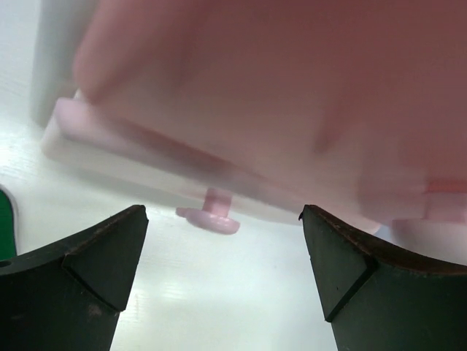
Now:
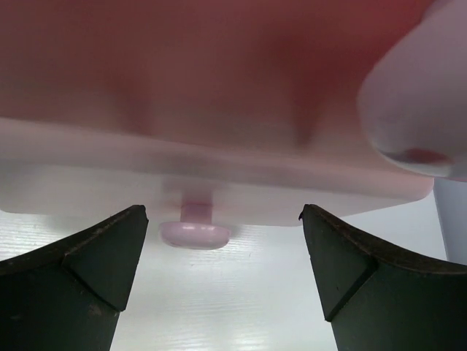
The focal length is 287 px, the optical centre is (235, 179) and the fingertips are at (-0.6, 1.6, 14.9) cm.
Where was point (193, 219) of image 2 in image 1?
[213, 208]
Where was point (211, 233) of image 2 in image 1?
[224, 223]
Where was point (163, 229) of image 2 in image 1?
[188, 213]
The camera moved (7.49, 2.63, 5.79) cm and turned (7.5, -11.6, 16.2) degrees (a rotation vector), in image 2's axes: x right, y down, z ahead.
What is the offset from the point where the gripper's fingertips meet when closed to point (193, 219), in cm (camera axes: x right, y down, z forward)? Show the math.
Match in image 1: (213, 208)
Lens distortion: small
Corrected for the turn = (213, 208) rotated by (-7.5, 11.6, -16.2) degrees = (286, 244)
Disparity in x = 286 - 193 = 93 px
Pixels from centre = 286 - 235 = 51 px
Depth = (focal length * move right - pixels from centre * move ahead) / disparity = (287 * 7.49 - 51 * 5.79) / 93 = (2149.63 - 295.29) / 93 = 1854.34 / 93 = 19.9 cm
Right of the camera = (x - centre x) * depth / focal length = (193 - 235) * 19.9 / 287 = -2.9 cm
Down from the camera = (y - centre y) * depth / focal length = (219 - 179) * 19.9 / 287 = 2.8 cm
From the fingertips = (right, down, depth) - fingertips = (-2.9, 2.8, 19.9) - (-0.6, 1.6, 14.9) = (-2.3, 1.2, 5.0) cm
Between the fingers? no
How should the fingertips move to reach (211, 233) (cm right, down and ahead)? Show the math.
Match in image 1: (224, 223)
Lens distortion: small
Corrected for the turn = (224, 223) rotated by (-7.5, 11.6, -16.2) degrees = (301, 256)
Disparity in x = 301 - 211 = 90 px
Pixels from centre = 301 - 235 = 66 px
Depth = (focal length * move right - pixels from centre * move ahead) / disparity = (287 * 7.49 - 66 * 5.79) / 90 = (2149.63 - 382.14) / 90 = 1767.49 / 90 = 19.6 cm
Right of the camera = (x - centre x) * depth / focal length = (211 - 235) * 19.6 / 287 = -1.6 cm
Down from the camera = (y - centre y) * depth / focal length = (233 - 179) * 19.6 / 287 = 3.7 cm
From the fingertips = (right, down, depth) - fingertips = (-1.6, 3.7, 19.6) - (-0.6, 1.6, 14.9) = (-1.0, 2.1, 4.7) cm
Between the fingers? no
